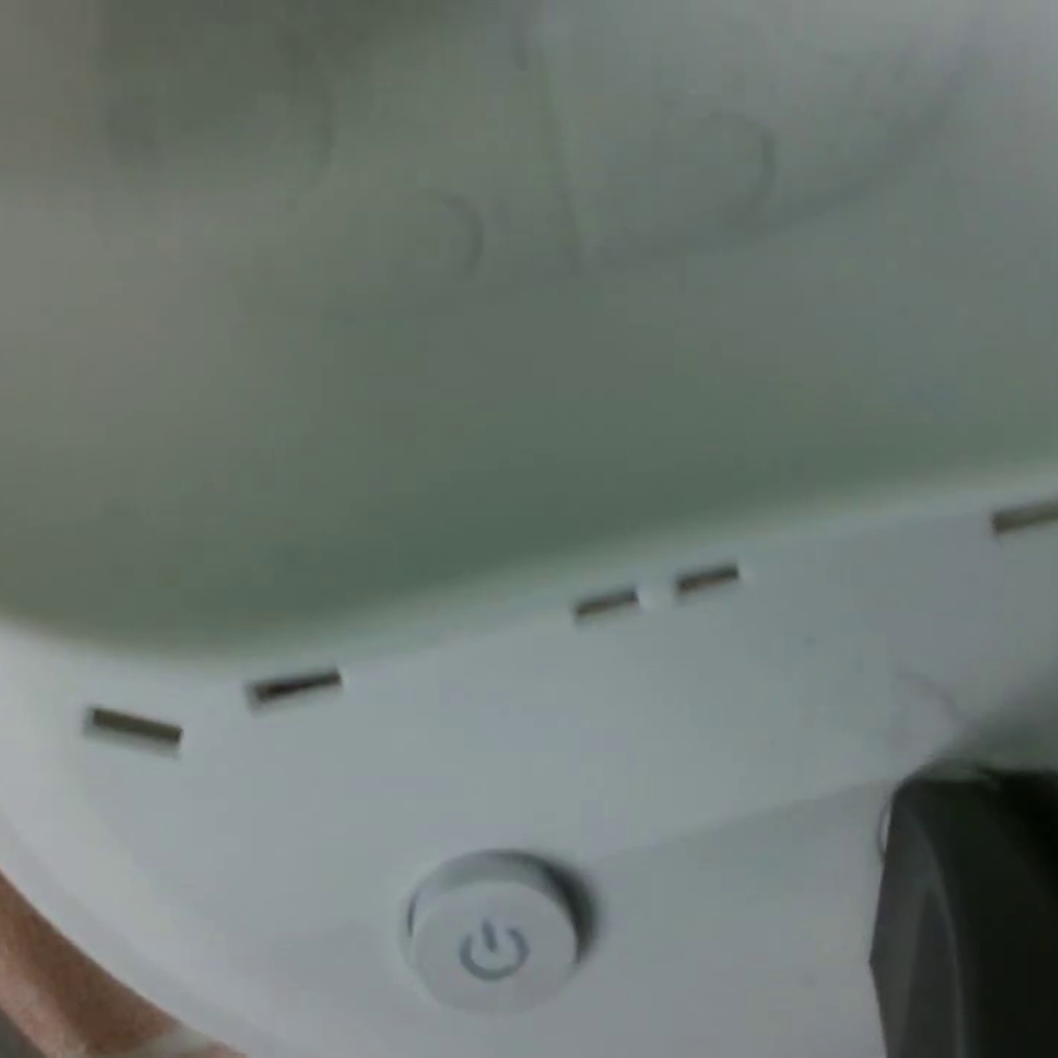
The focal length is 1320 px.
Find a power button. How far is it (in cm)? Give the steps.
Location: (490, 913)
Edge pixels: (407, 933), (578, 933)
Size in pixels = 578 - 407 = 171 px
Actual size ~ 1.5 cm
Distance from the camera = focal length * actual size / size in pixels = 1320 * 1.5 / 171 = 11.6 cm
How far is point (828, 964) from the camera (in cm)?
12.8
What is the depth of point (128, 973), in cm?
12.8
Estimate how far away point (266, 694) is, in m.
0.116
